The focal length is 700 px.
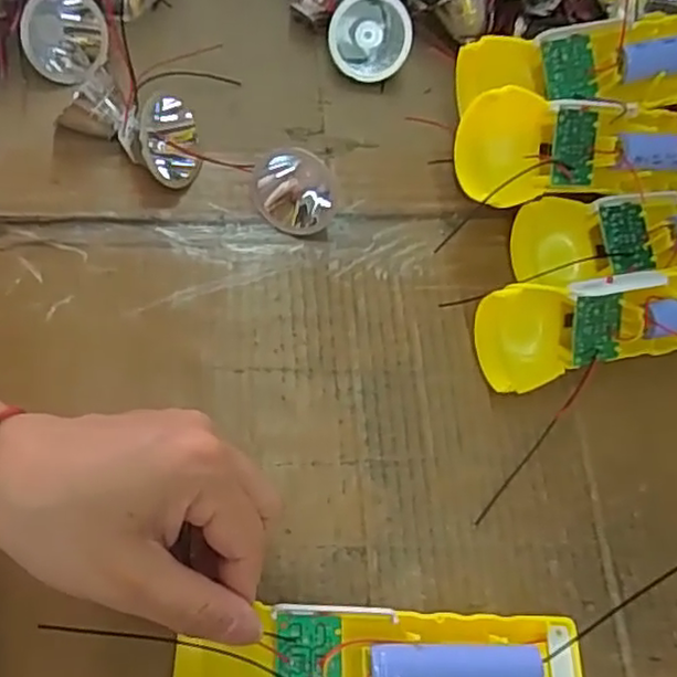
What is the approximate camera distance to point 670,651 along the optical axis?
0.965 ft

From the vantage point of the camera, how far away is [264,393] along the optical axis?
32.7cm

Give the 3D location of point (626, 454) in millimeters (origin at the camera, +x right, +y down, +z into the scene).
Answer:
(134, 54, 330)

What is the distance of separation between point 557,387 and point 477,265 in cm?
7.4

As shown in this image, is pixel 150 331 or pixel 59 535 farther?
pixel 150 331

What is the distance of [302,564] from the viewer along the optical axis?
0.977 feet

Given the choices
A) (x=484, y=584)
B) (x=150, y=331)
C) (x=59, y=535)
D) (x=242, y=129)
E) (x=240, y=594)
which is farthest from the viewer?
(x=242, y=129)

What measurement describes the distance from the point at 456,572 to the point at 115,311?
0.199 m

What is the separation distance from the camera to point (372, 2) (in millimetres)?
376

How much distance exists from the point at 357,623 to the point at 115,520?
107 millimetres

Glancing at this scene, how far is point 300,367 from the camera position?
0.334m

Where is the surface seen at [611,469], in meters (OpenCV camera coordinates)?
(0.126, 0.061, 0.326)

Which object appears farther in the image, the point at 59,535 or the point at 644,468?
the point at 644,468

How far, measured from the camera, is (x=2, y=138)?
34.4 cm

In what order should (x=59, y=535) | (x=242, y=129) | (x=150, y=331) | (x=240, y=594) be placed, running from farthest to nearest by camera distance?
(x=242, y=129) → (x=150, y=331) → (x=240, y=594) → (x=59, y=535)

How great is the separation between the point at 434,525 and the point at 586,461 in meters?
0.078

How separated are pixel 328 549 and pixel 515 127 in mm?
211

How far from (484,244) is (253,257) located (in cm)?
12.0

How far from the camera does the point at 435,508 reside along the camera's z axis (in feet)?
1.023

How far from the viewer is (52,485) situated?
219mm

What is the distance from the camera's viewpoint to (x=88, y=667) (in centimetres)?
27.1

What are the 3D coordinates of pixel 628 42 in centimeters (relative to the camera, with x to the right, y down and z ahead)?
(13.6, -13.8, 34.3)
